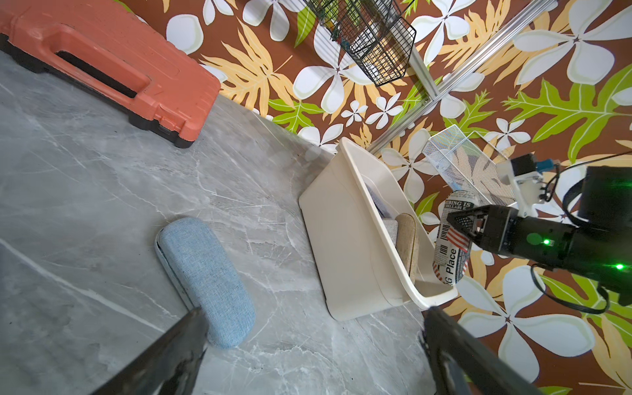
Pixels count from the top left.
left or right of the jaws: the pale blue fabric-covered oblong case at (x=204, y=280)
Left.
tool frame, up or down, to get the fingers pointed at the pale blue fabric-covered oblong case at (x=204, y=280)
Down.
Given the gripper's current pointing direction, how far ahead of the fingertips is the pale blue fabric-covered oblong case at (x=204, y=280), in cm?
Approx. 12.7 centimeters.
